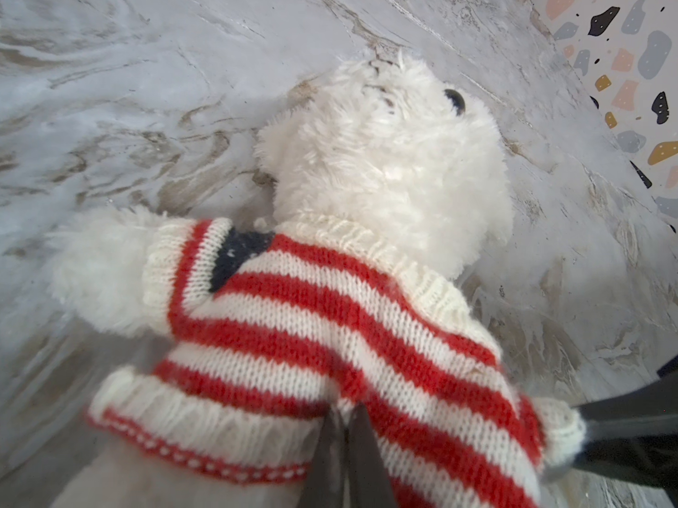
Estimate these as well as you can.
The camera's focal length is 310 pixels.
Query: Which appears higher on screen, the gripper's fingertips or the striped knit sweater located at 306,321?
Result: the striped knit sweater located at 306,321
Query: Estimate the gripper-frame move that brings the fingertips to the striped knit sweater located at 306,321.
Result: left by 0.4 inches, up by 1.1 inches, forward by 0.5 inches
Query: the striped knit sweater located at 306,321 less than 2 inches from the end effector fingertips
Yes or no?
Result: yes
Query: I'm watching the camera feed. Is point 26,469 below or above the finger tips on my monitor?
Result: below
